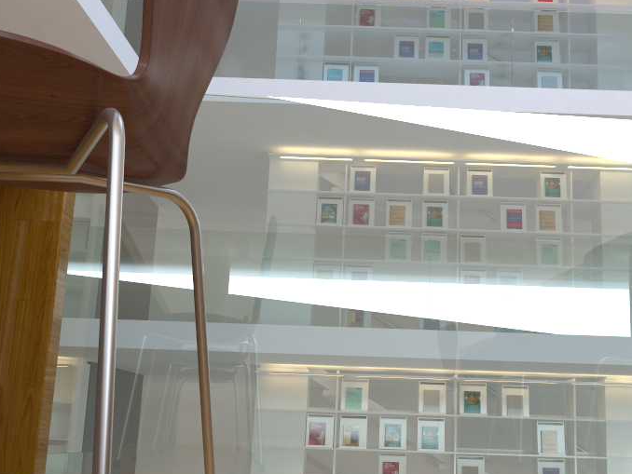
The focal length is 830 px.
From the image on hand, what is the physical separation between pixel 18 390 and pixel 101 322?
0.93 metres

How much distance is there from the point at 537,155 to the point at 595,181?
13 cm

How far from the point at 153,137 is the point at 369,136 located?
2.99 ft

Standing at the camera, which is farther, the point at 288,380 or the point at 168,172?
the point at 288,380

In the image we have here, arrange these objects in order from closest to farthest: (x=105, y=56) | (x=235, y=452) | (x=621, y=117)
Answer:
(x=235, y=452), (x=105, y=56), (x=621, y=117)

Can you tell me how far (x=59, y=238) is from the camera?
1.50m

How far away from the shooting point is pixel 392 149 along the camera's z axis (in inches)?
65.8

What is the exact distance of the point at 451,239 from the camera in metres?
1.63

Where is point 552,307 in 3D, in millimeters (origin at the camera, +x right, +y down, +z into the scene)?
(467, 140, 1605)

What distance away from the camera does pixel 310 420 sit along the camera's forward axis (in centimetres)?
155

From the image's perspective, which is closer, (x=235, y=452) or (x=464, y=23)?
(x=235, y=452)

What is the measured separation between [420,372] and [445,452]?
16 centimetres

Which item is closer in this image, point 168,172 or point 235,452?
point 168,172

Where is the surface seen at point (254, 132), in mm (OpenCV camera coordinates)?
(-121, -208, 1674)

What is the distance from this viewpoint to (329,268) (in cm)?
161

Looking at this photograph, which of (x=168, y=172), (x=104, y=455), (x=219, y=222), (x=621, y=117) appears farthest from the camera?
(x=621, y=117)

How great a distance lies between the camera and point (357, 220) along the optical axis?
164cm

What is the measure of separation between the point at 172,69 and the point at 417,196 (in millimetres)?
912

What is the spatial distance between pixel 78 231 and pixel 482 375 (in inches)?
32.5

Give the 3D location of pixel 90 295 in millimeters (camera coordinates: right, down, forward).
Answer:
(-424, 112, 1593)

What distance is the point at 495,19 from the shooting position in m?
7.10

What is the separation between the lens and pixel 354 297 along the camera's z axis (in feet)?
5.25

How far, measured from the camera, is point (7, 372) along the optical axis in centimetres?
145
